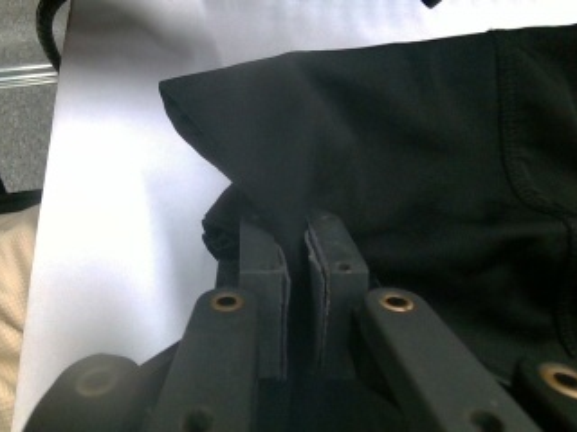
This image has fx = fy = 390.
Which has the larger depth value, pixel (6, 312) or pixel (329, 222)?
pixel (6, 312)
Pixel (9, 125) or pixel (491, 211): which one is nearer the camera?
pixel (491, 211)
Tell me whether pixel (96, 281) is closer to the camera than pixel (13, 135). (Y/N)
Y
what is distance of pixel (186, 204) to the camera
16.9 centimeters
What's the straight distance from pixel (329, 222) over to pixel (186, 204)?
8.9 centimeters
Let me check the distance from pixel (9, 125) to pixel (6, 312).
107.5 centimeters
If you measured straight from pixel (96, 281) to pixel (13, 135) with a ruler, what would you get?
113.5 centimeters
